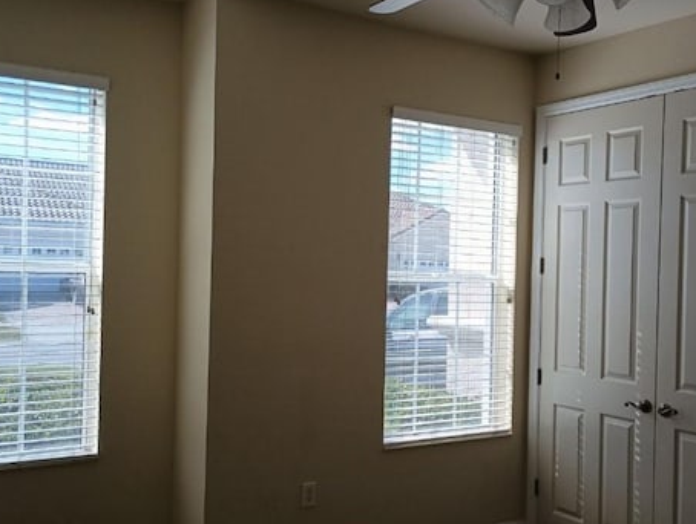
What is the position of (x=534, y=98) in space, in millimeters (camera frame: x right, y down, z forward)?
(1045, -915, 4519)

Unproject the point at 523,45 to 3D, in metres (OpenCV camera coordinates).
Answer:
(0.94, -1.16, 4.32)

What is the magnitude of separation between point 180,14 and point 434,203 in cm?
155

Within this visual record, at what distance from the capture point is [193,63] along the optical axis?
12.0 feet

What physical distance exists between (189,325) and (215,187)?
2.13ft

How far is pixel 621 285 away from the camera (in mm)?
3957

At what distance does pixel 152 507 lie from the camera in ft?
12.2

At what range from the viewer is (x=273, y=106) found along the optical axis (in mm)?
3610

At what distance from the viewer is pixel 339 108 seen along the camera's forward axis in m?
3.81

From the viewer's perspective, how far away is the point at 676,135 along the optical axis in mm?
3745

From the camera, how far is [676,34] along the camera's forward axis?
3784 millimetres

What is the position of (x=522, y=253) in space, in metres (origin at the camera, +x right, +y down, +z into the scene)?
(0.97, -0.05, 4.47)

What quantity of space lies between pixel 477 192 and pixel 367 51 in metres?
0.97

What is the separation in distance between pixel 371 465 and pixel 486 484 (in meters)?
0.80

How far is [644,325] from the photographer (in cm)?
384

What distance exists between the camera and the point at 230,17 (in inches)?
137

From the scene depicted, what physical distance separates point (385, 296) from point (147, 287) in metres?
1.14

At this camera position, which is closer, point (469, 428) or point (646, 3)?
point (646, 3)

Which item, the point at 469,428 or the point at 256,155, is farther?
the point at 469,428

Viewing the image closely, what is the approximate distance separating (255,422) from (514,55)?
2451mm
